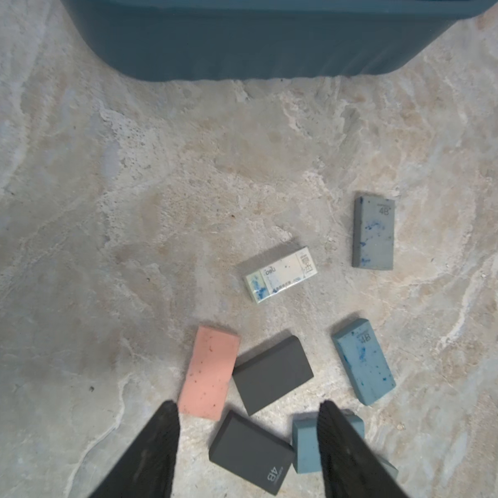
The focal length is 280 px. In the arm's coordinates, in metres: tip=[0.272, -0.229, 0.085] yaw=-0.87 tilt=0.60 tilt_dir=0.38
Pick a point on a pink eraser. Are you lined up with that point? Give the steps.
Pink eraser: at (201, 400)
Where the gripper would land, going straight down: (226, 360)
Offset right in the image ≈ -0.013 m
Offset up in the image ≈ -0.019 m
Image right, in the arm's axes = (cos(yaw), sin(yaw)) = (cos(-0.87), sin(-0.87)) = (0.645, -0.764)
Image up, in the arm's axes = (-sin(yaw), cos(yaw)) = (0.764, 0.645)
Move = offset right × image right + offset up × image up = -0.013 × (0.645, -0.764) + (-0.019) × (0.764, 0.645) = (-0.023, -0.002) m
Goal = tip + move = (0.272, -0.229) + (-0.023, -0.002) = (0.249, -0.231) m
Length of the move = √((-0.023)² + (-0.002)²) = 0.023 m
Lined up (within 0.02 m)? 0.023 ≥ 0.02, so no
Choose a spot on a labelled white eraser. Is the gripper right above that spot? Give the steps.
Labelled white eraser: at (293, 268)
Where the gripper would land, going straight down: (226, 360)
Offset right in the image ≈ 0.038 m
Offset up in the image ≈ 0.049 m
Image right, in the arm's axes = (cos(yaw), sin(yaw)) = (cos(-0.87), sin(-0.87)) = (0.645, -0.764)
Image up, in the arm's axes = (-sin(yaw), cos(yaw)) = (0.764, 0.645)
Move = offset right × image right + offset up × image up = 0.038 × (0.645, -0.764) + 0.049 × (0.764, 0.645) = (0.062, 0.003) m
Goal = tip + move = (0.272, -0.229) + (0.062, 0.003) = (0.334, -0.226) m
Length of the move = √(0.062² + 0.003²) = 0.062 m
Lined up (within 0.02 m)? 0.062 ≥ 0.02, so no
